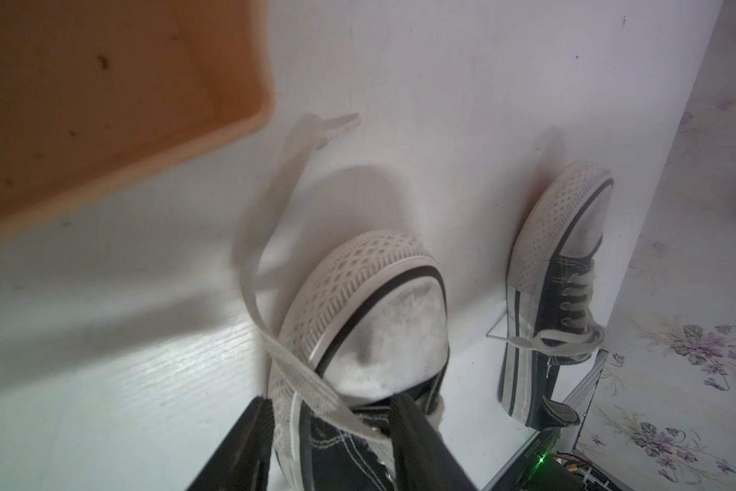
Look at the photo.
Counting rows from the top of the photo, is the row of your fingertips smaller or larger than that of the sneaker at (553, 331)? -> The row number is larger for the fingertips.
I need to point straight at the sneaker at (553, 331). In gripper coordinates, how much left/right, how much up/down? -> You'd move 6.8 inches right and 2.7 inches down.
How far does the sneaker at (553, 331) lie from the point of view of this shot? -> Approximately 8.8 inches.
